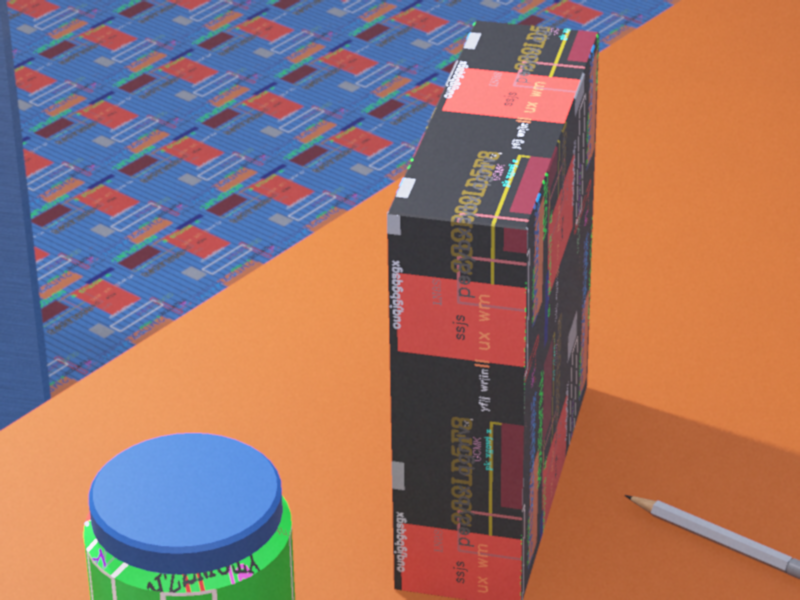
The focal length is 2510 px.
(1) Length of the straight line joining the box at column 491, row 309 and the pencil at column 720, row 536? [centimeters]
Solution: 19.9 cm
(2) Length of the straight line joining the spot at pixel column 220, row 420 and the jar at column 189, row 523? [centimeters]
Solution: 26.1 cm
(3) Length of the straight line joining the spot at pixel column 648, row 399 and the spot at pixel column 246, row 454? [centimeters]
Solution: 30.3 cm
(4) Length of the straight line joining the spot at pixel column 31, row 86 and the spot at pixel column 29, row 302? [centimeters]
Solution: 146.9 cm
